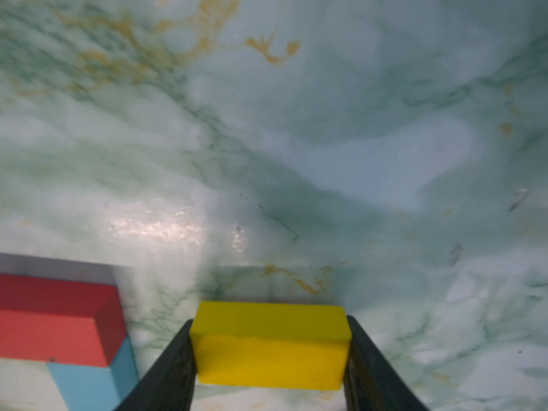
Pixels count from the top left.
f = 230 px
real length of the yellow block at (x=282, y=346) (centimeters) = 5.6
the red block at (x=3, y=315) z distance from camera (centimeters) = 8.5
